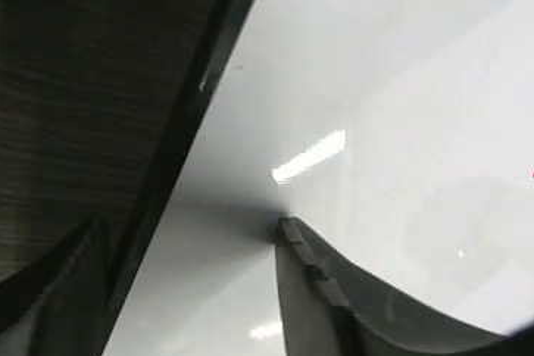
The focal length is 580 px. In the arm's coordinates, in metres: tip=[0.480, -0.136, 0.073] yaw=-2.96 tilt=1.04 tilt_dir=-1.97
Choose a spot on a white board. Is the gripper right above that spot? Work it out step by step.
White board: pixel (447, 90)
Going straight down, the gripper lands at: (195, 226)
Error right in the image ≈ 0.033 m
Error up in the image ≈ 0.035 m
Image right, in the arm's axes = (cos(yaw), sin(yaw)) = (cos(-2.96), sin(-2.96)) = (-0.984, -0.181)
Image up, in the arm's axes = (-sin(yaw), cos(yaw)) = (0.181, -0.984)
Move = error right × image right + error up × image up = 0.033 × (-0.984, -0.181) + 0.035 × (0.181, -0.984) = (-0.026, -0.040) m
Goal = tip + move = (0.480, -0.136) + (-0.026, -0.040) = (0.454, -0.176) m
Distance to move = √((-0.026)² + (-0.040)²) = 0.048 m
Lined up (within 0.02 m)? 0.048 ≥ 0.02, so no
